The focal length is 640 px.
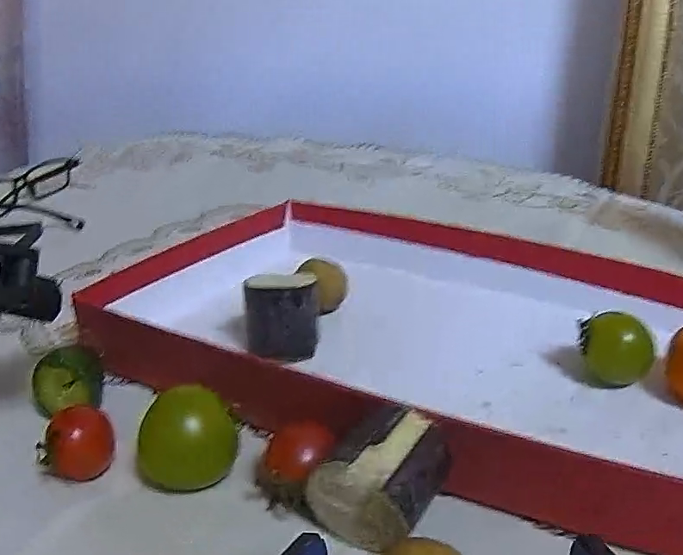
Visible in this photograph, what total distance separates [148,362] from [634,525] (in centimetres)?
19.6

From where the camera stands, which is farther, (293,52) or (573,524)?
(293,52)

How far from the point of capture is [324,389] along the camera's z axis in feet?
0.687

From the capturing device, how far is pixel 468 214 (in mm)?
536

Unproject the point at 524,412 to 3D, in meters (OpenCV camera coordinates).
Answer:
(0.075, 0.054, 0.252)

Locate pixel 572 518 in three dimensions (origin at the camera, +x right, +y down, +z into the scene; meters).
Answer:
(0.071, 0.074, 0.180)

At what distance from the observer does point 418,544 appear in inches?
6.07

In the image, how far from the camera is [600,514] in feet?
0.571

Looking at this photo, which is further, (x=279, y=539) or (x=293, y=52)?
(x=293, y=52)

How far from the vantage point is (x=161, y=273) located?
335 millimetres

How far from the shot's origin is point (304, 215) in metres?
0.423

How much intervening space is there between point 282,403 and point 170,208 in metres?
0.366

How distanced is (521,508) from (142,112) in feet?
3.998

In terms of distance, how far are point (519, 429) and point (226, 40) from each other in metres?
1.068

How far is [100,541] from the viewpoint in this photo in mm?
184

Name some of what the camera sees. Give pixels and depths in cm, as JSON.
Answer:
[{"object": "green tomato", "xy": [617, 347], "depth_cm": 26.0}, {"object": "dark cane stump", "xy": [281, 316], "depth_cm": 28.1}, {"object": "red tray", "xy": [628, 501], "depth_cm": 16.7}, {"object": "loose red tomatoes", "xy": [81, 441], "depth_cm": 20.5}]

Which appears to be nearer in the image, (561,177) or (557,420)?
(557,420)

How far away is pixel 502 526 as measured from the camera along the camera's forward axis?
0.619 feet
